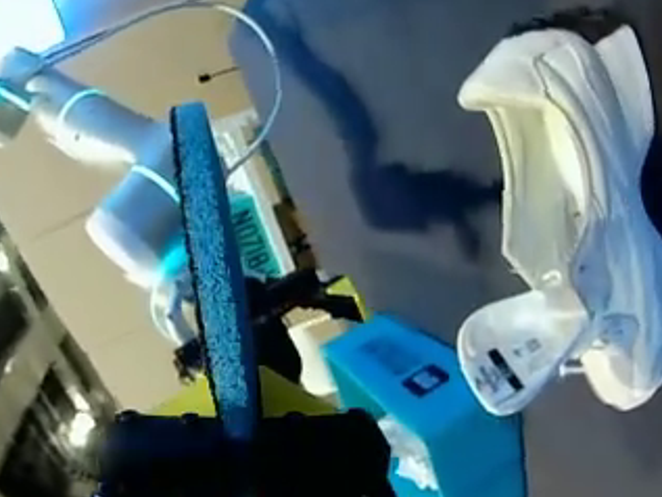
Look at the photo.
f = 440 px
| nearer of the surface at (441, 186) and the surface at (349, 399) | The surface at (441, 186) |
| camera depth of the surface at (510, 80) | 20.4 cm |
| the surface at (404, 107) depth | 48.5 cm |
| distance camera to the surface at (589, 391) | 38.3 cm |
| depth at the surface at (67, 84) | 49.6 cm |
